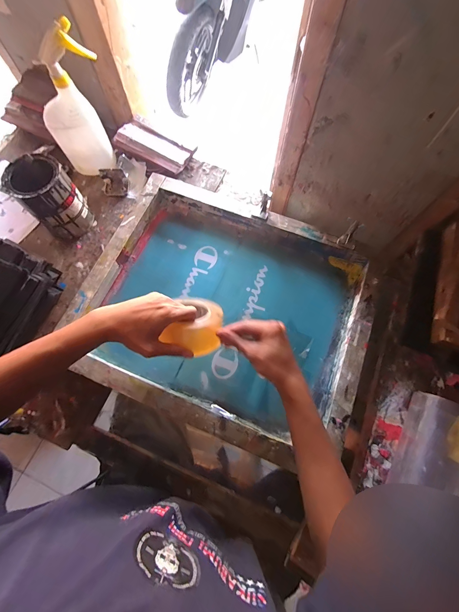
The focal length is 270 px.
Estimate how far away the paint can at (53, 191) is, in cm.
58.1
